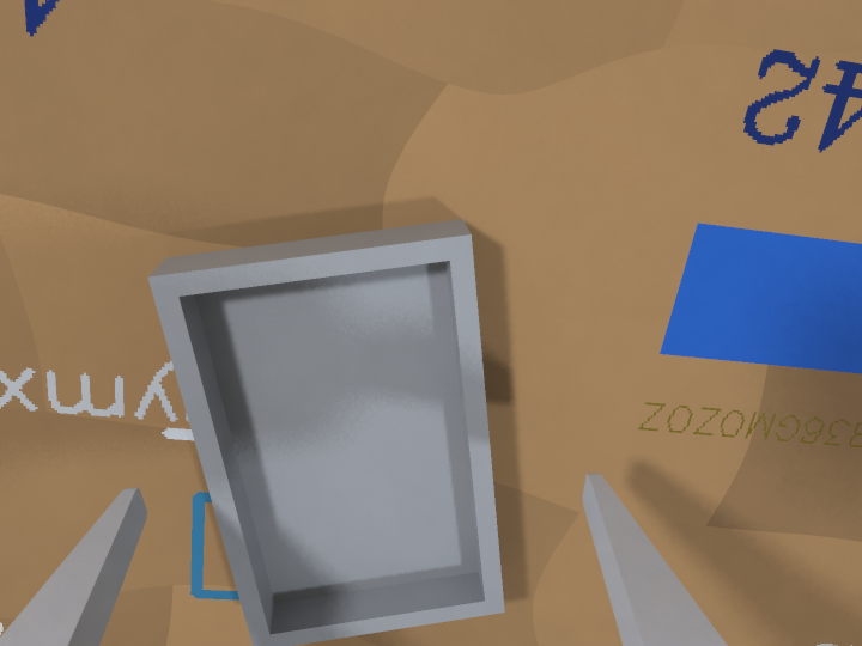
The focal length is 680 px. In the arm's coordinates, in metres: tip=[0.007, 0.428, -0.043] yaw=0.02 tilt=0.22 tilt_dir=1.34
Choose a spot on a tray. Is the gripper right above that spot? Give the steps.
Tray: pixel (341, 427)
Where the gripper would land: (365, 435)
Offset right in the image: about -0.006 m
Offset up in the image: about 0.003 m
Image right, in the arm's axes = (cos(yaw), sin(yaw)) = (cos(0.02), sin(0.02)) = (1.000, 0.020)
Image up, in the arm's axes = (-sin(yaw), cos(yaw)) = (-0.020, 1.000)
Move = offset right * image right + offset up * image up = -0.006 * (1.000, 0.020) + 0.003 * (-0.020, 1.000) = (-0.006, 0.003) m
New position = tip + move = (0.007, 0.428) + (-0.006, 0.003) = (0.001, 0.431) m
Distance to move = sqrt((-0.006)^2 + 0.003^2) = 0.007 m
Lined up (within 0.02 m)? 0.007 < 0.02, so yes
